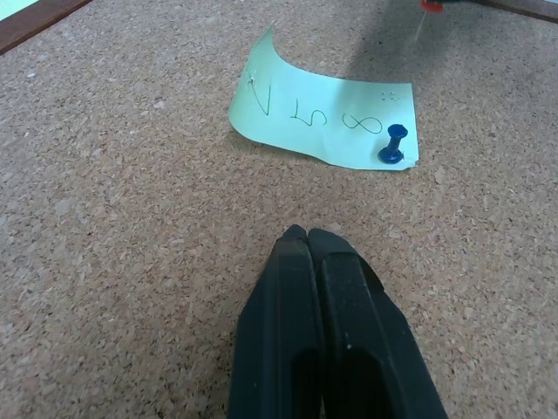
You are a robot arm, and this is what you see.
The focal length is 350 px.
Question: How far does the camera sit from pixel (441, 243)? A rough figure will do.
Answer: 11 cm

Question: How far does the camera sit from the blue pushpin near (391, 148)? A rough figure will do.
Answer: 12 cm

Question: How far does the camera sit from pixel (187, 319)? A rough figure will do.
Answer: 9 cm

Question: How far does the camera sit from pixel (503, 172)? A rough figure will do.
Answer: 13 cm

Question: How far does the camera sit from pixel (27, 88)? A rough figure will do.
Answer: 14 cm

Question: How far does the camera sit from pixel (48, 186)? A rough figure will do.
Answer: 11 cm

